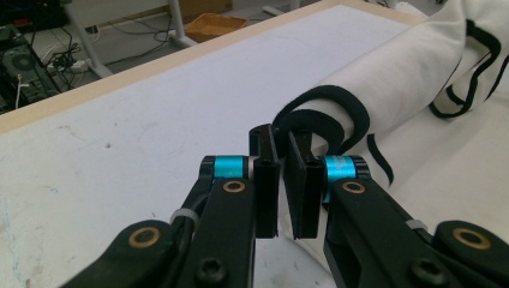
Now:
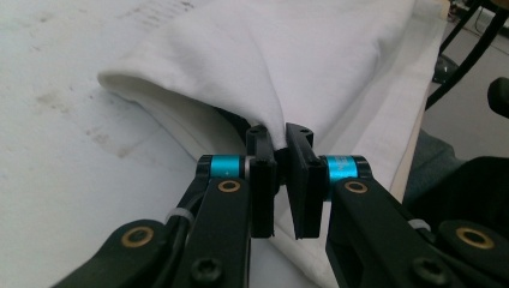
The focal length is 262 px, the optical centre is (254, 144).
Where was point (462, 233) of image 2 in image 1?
on the gripper
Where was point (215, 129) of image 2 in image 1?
out of view
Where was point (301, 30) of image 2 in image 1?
out of view
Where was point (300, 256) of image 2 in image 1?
out of view
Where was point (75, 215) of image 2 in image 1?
out of view
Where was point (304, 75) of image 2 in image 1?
out of view
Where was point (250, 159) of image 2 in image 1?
on the gripper
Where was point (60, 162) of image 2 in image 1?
out of view
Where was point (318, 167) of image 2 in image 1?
on the gripper
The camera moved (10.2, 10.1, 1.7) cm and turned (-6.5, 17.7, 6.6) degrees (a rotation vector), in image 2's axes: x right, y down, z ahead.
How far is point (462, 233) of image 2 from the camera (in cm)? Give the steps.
Match in image 1: it moves with the camera, so can't triangulate
Estimated depth ≈ 5.8 cm
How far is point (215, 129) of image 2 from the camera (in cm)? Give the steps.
Match in image 1: out of view, so can't triangulate
Estimated depth ≈ 15.2 cm
